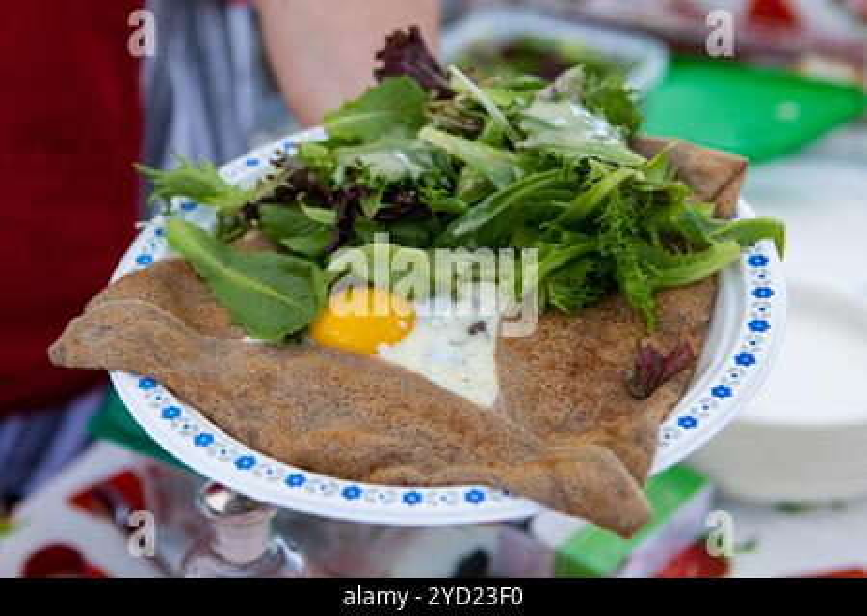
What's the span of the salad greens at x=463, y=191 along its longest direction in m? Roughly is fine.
0.25 m
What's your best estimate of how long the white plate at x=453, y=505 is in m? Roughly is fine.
0.22 m
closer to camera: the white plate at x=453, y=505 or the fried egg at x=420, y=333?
the white plate
